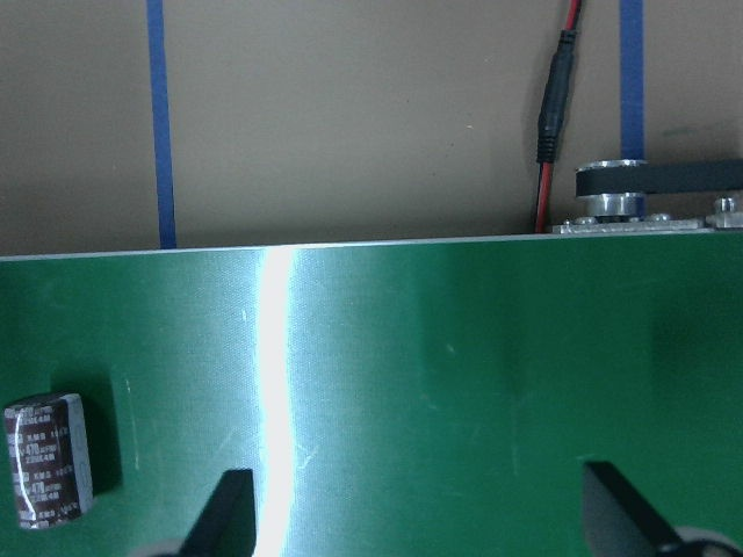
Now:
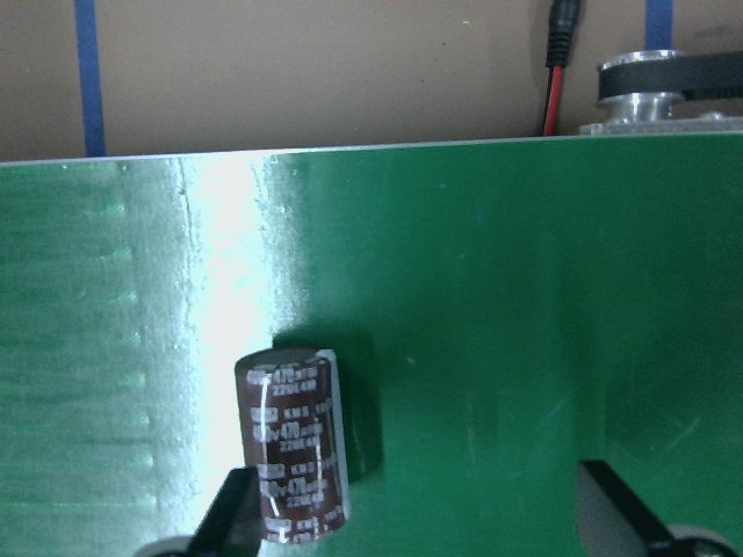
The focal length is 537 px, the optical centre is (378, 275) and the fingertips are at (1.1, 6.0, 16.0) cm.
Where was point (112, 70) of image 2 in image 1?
[181, 168]
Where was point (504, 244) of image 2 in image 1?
[487, 321]
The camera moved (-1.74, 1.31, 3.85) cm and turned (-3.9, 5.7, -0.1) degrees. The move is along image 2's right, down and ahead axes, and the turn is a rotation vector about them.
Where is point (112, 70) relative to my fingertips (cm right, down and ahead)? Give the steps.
In image 1: (181, 168)
Lens distortion: small
Without the rotation = (181, 168) rotated by (3.9, -5.7, 0.1) degrees = (114, 123)
Shift in y = 123 - 70 = 53 px
Pixels from centre = 123 - 275 = -152 px
Depth = (focal length * move down - pixels from centre * move ahead) / shift = (537 * 1.31 - (-152) * 3.85) / 53 = (703.47 - (-585.2)) / 53 = 1288.67 / 53 = 24.3 cm
Right of the camera = (x - centre x) * depth / focal length = (112 - 378) * 24.3 / 537 = -12.0 cm
Down from the camera = (y - centre y) * depth / focal length = (70 - 275) * 24.3 / 537 = -9.3 cm
Offset = (right, down, depth) - fingertips = (-12.0, -9.3, 24.3) - (1.1, 6.0, 16.0) = (-13.1, -15.3, 8.3) cm
Between the fingers? no
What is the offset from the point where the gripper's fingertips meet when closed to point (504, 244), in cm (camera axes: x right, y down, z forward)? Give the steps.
In image 1: (487, 321)
Lens distortion: small
Without the rotation = (487, 321) rotated by (3.9, -5.7, 0.1) degrees = (432, 284)
Shift in x = 432 - 504 = -72 px
Pixels from centre = 432 - 378 = 54 px
Depth = (focal length * move right - pixels from centre * move ahead) / shift = (537 * (-1.74) - 54 * 3.85) / (-72) = (-934.38 - 207.9) / (-72) = -1142.28 / (-72) = 15.9 cm
Right of the camera = (x - centre x) * depth / focal length = (504 - 378) * 15.9 / 537 = 3.7 cm
Down from the camera = (y - centre y) * depth / focal length = (244 - 275) * 15.9 / 537 = -0.9 cm
Offset = (right, down, depth) - fingertips = (3.7, -0.9, 15.9) - (1.1, 6.0, 16.0) = (2.6, -6.9, -0.1) cm
Between the fingers? no
